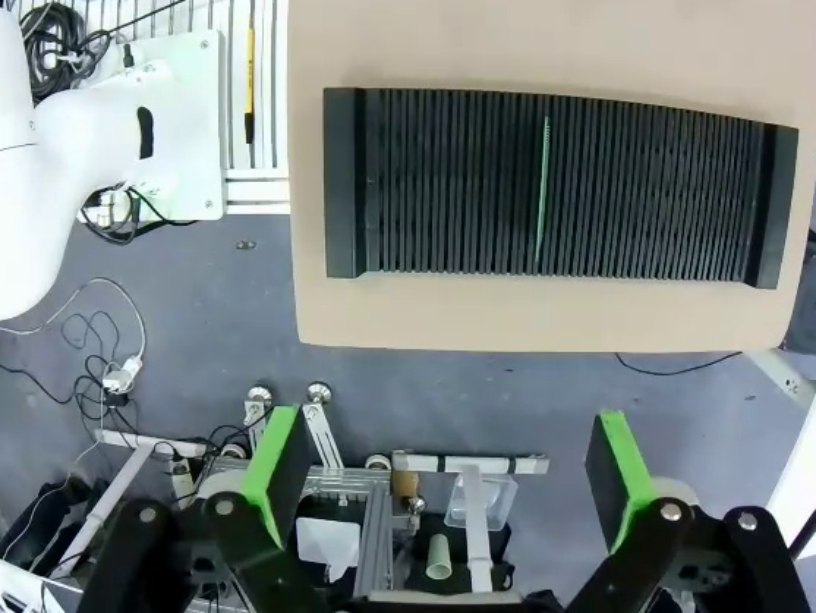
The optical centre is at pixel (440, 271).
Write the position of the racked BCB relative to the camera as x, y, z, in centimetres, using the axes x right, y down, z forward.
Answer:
(10.1, -7.7, 49.7)
